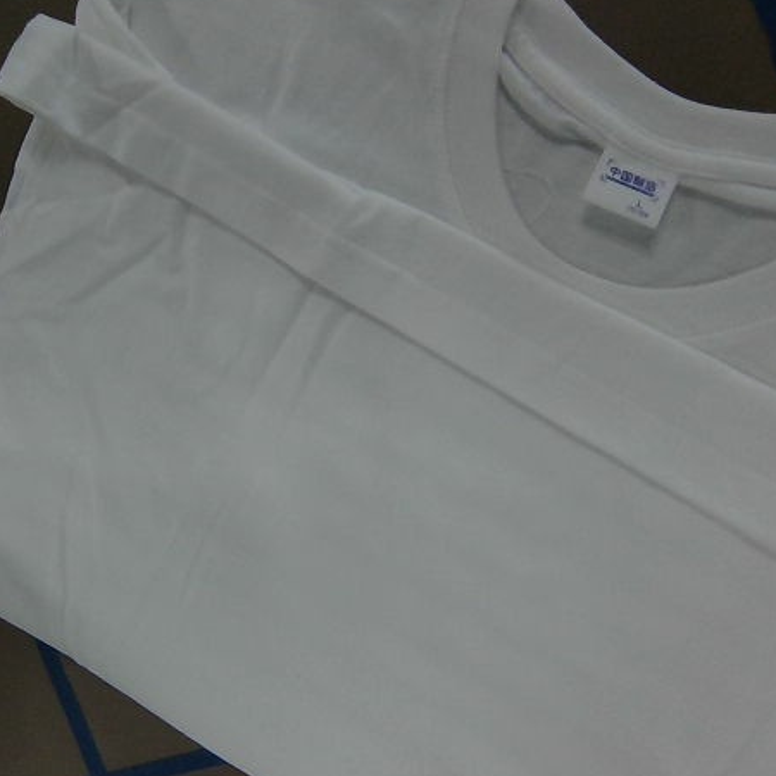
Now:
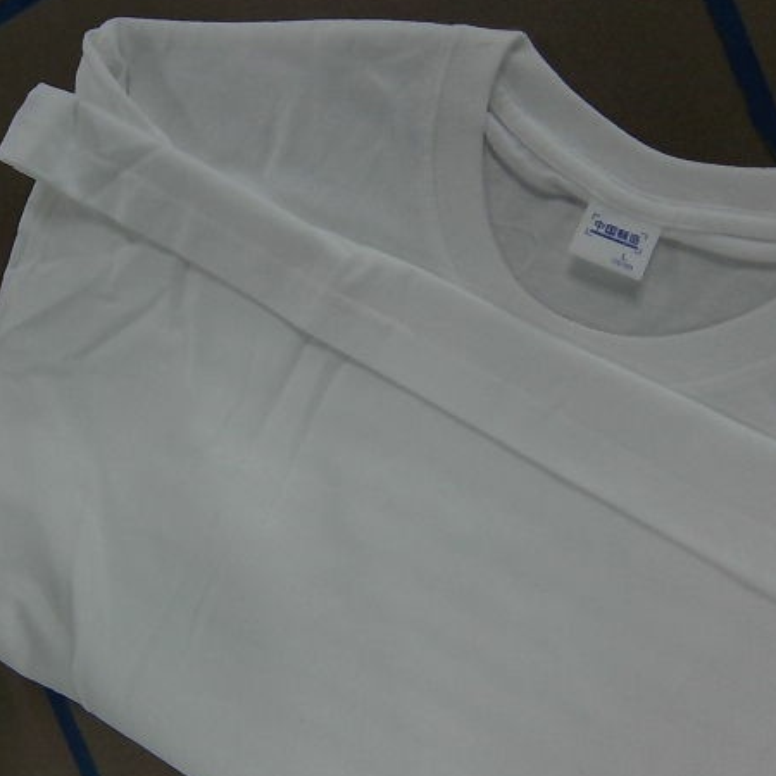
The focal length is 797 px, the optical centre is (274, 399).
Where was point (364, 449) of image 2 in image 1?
[366, 400]
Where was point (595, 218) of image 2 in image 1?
[611, 164]
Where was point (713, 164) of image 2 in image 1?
[734, 110]
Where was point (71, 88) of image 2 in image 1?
[71, 20]
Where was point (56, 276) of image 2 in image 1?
[52, 218]
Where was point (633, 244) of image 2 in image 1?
[649, 191]
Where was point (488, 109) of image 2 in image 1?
[503, 49]
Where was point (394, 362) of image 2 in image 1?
[399, 312]
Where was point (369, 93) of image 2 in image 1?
[381, 31]
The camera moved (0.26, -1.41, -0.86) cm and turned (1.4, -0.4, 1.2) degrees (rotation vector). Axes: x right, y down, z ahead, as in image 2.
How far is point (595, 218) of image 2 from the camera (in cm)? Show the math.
Match in image 1: (611, 164)
Lens distortion: small
With the camera's turn undone = (611, 164) rotated by (-1.4, 0.4, -1.2) degrees = (610, 177)
Parallax in y = 177 - 218 = -41 px
Pixels from centre = 177 - 399 = -222 px
Depth = (focal length * move down - pixels from centre * move ahead) / parallax = (797 * (-1.41) - (-222) * (-0.86)) / (-41) = (-1123.77 - 190.92) / (-41) = -1314.69 / (-41) = 32.1 cm
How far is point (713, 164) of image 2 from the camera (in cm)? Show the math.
Match in image 1: (734, 110)
Lens distortion: small
With the camera's turn undone = (734, 110) rotated by (-1.4, 0.4, -1.2) degrees = (731, 121)
Parallax in y = 121 - 164 = -43 px
Pixels from centre = 121 - 399 = -278 px
Depth = (focal length * move down - pixels from centre * move ahead) / parallax = (797 * (-1.41) - (-278) * (-0.86)) / (-43) = (-1123.77 - 239.08) / (-43) = -1362.85 / (-43) = 31.7 cm
